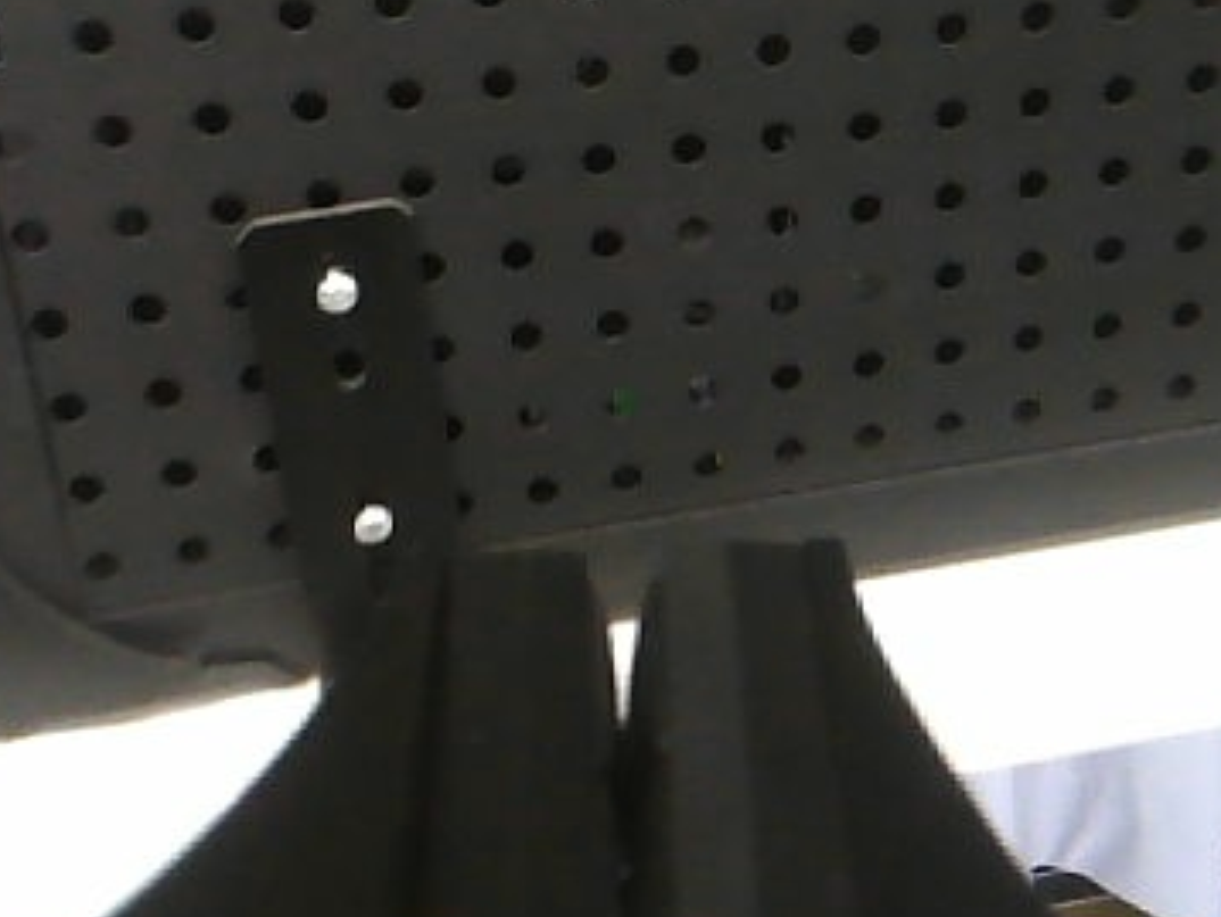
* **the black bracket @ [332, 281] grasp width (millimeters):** 29
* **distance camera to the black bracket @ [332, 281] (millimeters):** 287
